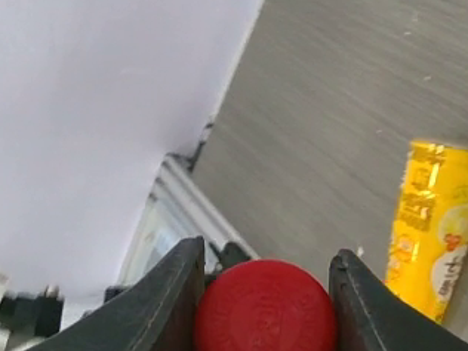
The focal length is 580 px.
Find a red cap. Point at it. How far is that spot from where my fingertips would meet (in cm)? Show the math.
Where the fingertips would meet: at (266, 254), depth ≈ 14.9 cm
Red cap: at (264, 332), depth ≈ 11.6 cm
Forward = object depth - fingertip depth = 11.6 - 14.9 = -3.3 cm
Right of the fingertips ≈ 0.0 cm
Down from the fingertips ≈ 1.2 cm
Straight-line distance = √(forward² + right² + down²) = √((-3.3)² + 0.0² + 1.2²) = 3.5 cm
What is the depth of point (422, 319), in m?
0.09
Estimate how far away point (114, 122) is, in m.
0.82
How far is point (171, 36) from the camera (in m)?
0.80
